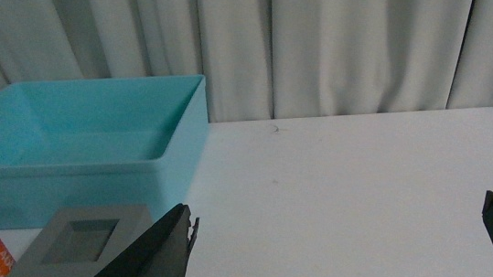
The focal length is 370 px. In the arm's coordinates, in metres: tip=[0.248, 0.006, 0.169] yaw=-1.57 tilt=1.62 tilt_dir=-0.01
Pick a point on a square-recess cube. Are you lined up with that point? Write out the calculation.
Square-recess cube: at (78, 252)
Going straight down, the gripper lands: below the image
Offset right in the image ~ -0.215 m
Offset up in the image ~ 0.165 m
Image right, in the arm's axes = (cos(yaw), sin(yaw)) = (cos(-1.57), sin(-1.57)) = (0.001, -1.000)
Image up, in the arm's axes = (-sin(yaw), cos(yaw)) = (1.000, 0.001)
Move = offset right * image right + offset up * image up = -0.215 * (0.001, -1.000) + 0.165 * (1.000, 0.001) = (0.165, 0.215) m
Goal = tip + move = (0.248, 0.006) + (0.165, 0.215) = (0.413, 0.221) m
Length of the move = sqrt(0.165**2 + 0.215**2) = 0.271 m
Lined up (within 0.02 m)? 0.271 >= 0.02, so no
